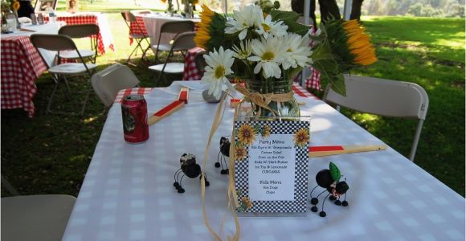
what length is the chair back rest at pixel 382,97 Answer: Around 376 mm.
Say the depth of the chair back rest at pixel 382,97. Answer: Around 2080 mm.
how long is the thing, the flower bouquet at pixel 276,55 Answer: Around 345 mm.
